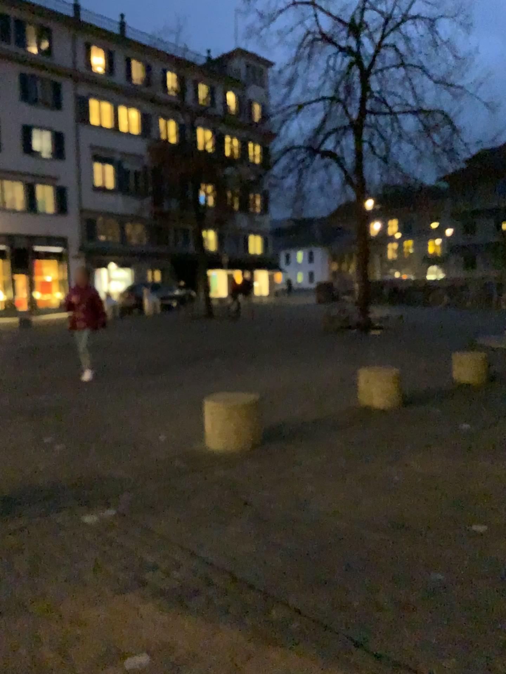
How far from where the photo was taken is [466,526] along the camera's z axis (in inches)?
127

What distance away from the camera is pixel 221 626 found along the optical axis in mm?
2254

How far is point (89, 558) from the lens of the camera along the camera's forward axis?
9.29ft

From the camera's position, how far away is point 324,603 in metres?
2.45

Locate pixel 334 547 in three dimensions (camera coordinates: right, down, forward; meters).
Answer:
(0.44, 1.15, 2.97)

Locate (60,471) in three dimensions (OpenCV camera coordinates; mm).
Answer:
(-1407, 1043, 4160)

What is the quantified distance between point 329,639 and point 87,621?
3.19 ft

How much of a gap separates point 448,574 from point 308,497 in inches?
44.9

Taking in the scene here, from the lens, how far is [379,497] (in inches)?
145

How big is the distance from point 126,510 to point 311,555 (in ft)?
3.95

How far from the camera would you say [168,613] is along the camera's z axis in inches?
92.4

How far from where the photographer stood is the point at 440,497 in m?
3.67

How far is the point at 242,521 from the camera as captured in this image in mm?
3305

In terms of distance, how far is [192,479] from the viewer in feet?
13.3

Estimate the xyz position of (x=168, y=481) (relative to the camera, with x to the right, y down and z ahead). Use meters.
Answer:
(-0.59, 1.07, 3.98)
